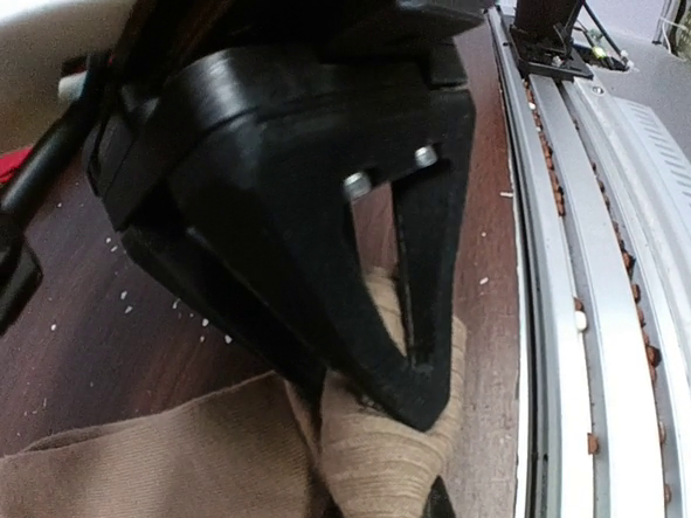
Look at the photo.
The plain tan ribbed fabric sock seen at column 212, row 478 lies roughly fifty-three millimetres from the fingertips.
